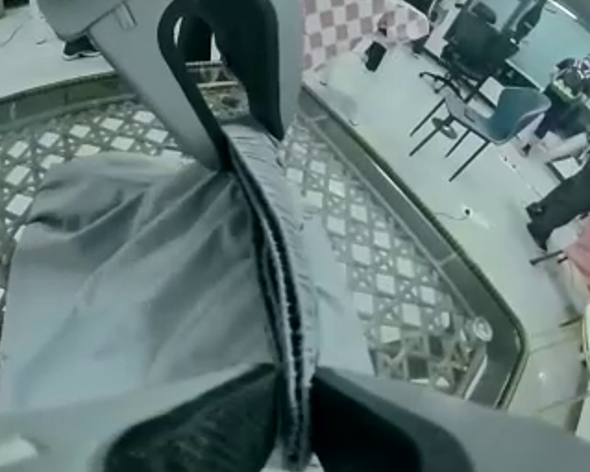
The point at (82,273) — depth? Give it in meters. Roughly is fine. Around 0.17 meters.
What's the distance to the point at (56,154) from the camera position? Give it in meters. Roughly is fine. It's 0.25 meters away.
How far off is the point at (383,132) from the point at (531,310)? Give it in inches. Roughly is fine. Around 61 inches.
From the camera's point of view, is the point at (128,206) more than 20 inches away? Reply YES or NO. NO
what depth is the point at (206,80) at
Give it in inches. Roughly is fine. About 15 inches.
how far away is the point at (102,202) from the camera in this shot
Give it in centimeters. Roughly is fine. Around 22 centimeters.
